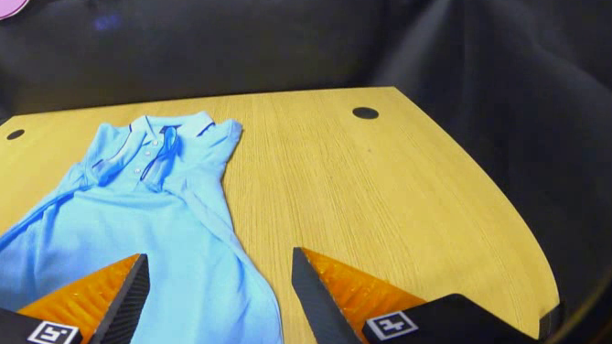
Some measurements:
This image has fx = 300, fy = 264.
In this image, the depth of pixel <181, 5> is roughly 18.5 in.
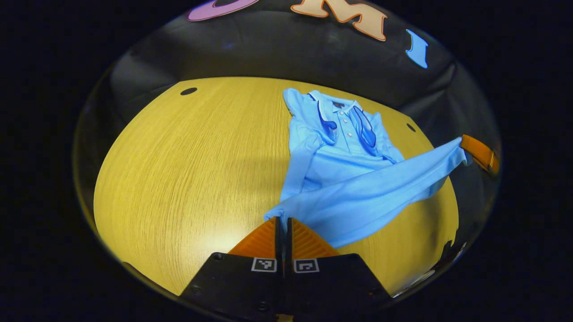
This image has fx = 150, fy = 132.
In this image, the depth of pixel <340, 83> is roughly 15.7 in.
